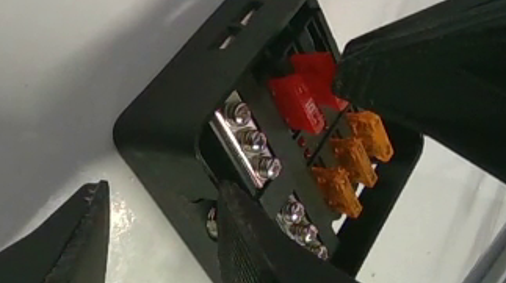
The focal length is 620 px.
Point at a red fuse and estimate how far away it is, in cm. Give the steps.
Pixel: (293, 97)
Opposite edges: (283, 77), (310, 132)
Size in pixels = sqrt((310 - 283)**2 + (132 - 77)**2) = 61 px
True size ~ 1.8 cm
Distance from the camera = focal length * true size / size in pixels = 620 * 1.8 / 61 = 18.3 cm
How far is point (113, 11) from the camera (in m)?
0.17
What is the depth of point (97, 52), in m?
0.16
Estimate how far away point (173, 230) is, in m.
0.18
